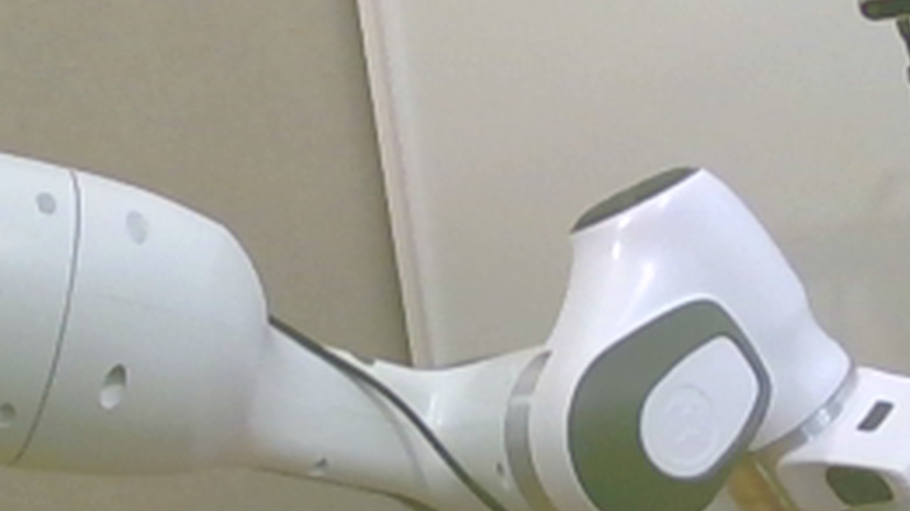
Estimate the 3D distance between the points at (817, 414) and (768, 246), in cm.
8.1
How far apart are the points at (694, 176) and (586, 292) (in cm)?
7.5
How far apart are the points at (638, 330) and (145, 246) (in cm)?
21.7
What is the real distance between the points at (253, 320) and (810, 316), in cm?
27.8
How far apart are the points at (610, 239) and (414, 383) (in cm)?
12.0
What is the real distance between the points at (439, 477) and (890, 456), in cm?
20.8
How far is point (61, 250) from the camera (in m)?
0.45
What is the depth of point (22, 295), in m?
0.44
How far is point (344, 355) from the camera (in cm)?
63.3
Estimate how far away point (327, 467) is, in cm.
62.1
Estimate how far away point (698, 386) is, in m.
0.58
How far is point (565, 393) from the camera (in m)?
0.57
